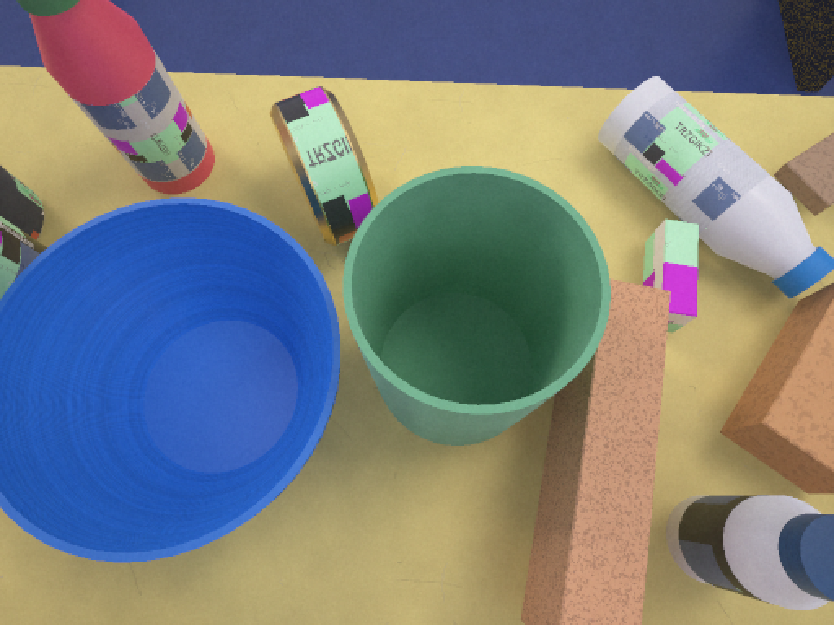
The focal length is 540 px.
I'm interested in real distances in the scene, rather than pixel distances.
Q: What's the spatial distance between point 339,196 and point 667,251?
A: 18.6 cm.
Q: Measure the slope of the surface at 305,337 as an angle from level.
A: 63 degrees.
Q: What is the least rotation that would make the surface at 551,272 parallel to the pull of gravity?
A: 0 degrees.
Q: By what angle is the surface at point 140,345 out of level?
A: 60 degrees.
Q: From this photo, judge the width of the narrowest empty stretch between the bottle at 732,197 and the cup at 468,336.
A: 11.5 cm.
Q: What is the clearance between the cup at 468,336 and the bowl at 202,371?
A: 0.8 cm.
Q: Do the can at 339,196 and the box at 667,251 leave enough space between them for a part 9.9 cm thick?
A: Yes.
